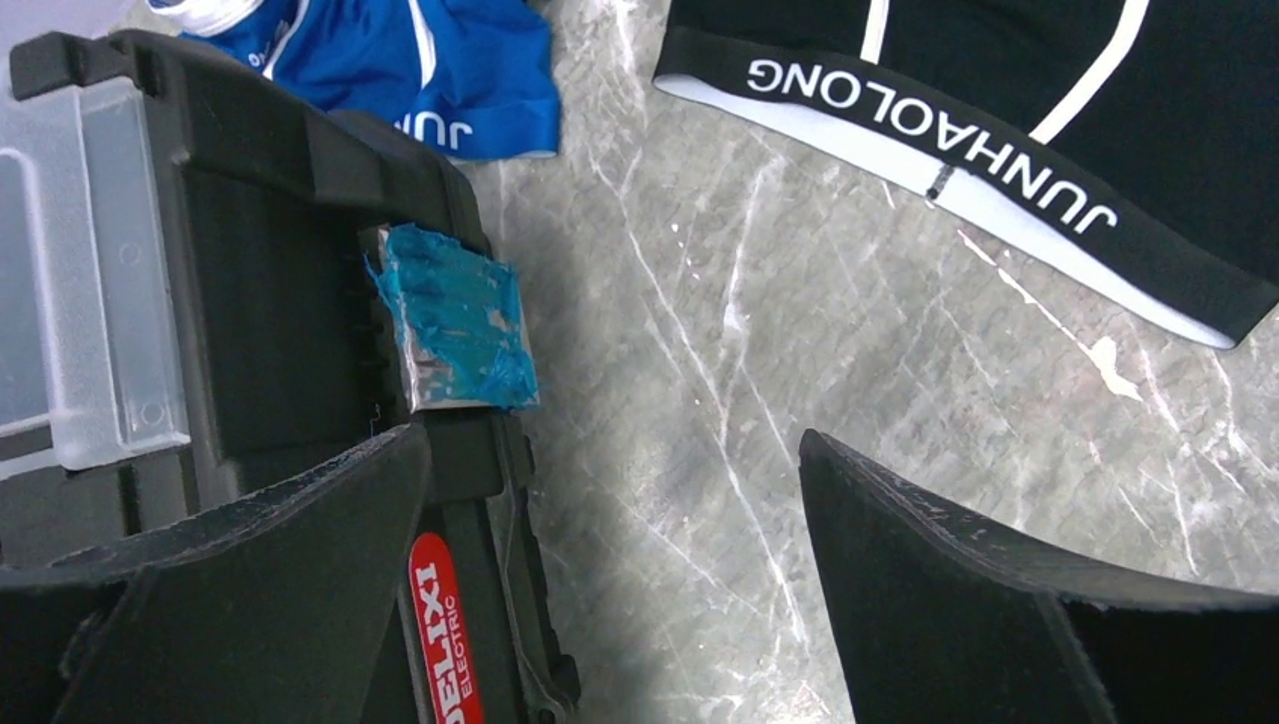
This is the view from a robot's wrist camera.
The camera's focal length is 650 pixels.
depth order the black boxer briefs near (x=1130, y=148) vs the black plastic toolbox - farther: The black boxer briefs.
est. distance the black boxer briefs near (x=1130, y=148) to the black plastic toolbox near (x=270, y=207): 0.369 meters.
